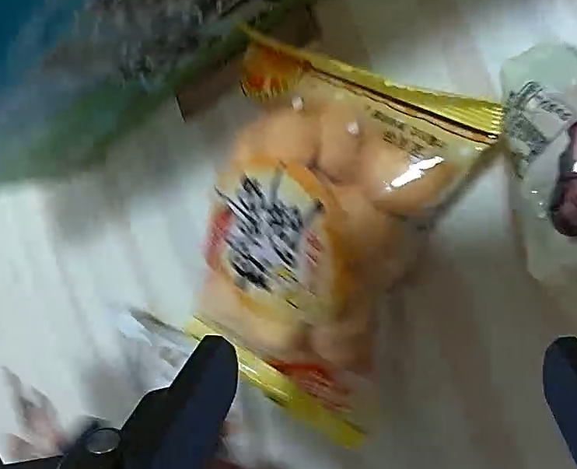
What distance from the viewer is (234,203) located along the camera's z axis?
14.6 centimetres

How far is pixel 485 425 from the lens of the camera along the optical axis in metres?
0.145

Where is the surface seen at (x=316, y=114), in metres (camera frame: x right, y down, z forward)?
(0.007, -0.034, 0.135)

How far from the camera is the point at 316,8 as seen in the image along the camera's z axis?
5.75 inches

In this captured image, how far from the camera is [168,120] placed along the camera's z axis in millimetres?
193

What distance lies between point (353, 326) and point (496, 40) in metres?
0.093

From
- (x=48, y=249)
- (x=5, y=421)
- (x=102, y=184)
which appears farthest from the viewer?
(x=5, y=421)

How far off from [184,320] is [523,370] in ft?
0.461

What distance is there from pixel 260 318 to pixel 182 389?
0.167ft

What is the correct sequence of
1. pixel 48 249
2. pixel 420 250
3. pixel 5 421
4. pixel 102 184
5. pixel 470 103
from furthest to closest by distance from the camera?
pixel 5 421 > pixel 48 249 > pixel 102 184 > pixel 420 250 > pixel 470 103

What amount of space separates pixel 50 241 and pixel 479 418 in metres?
0.248

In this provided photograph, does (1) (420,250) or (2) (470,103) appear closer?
(2) (470,103)

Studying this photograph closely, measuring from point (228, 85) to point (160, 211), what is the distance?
0.064m

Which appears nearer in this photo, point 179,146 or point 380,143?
point 380,143

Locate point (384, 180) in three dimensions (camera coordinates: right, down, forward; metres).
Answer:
(0.025, -0.014, 0.126)

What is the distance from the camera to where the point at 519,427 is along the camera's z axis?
0.456ft

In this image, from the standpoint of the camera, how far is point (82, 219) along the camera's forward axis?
242 mm

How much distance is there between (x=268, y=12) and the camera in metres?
0.143

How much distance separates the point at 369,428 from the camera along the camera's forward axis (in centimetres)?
17.0

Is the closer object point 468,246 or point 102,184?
point 468,246

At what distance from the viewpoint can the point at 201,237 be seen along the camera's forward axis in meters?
0.194

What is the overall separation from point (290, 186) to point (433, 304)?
59mm

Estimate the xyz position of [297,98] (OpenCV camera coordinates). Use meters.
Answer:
(0.002, -0.040, 0.139)
